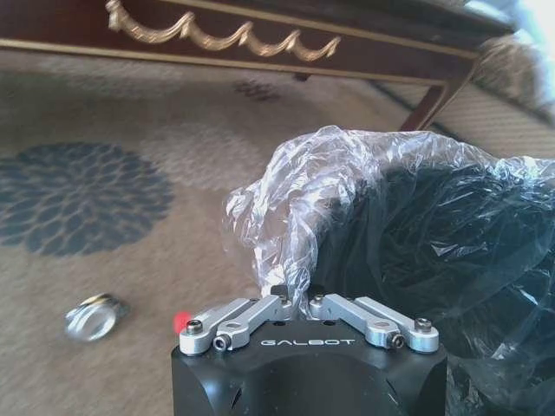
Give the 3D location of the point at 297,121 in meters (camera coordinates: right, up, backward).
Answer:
(0.071, 0.343, -1.280)

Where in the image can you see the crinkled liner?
[347, 173]

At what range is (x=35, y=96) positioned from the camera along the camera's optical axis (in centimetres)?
93.0

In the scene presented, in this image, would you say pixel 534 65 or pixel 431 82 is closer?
pixel 431 82

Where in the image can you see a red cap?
(180, 323)

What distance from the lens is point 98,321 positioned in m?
0.484

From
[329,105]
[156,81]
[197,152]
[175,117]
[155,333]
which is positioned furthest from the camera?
[329,105]

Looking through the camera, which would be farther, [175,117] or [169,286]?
[175,117]

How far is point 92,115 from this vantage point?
3.083 ft

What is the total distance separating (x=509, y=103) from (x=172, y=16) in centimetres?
136.8

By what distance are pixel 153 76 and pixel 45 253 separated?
2.823ft

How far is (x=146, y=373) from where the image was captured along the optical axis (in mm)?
490

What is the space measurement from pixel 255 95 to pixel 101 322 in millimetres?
1081

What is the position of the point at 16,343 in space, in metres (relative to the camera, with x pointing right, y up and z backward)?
(-0.367, -0.182, -0.473)

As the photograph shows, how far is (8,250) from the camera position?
22.60 inches

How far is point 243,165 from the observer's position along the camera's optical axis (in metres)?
0.963

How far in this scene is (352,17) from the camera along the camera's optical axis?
0.696 meters

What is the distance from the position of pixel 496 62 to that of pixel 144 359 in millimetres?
1568

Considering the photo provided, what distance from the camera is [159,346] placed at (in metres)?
0.525
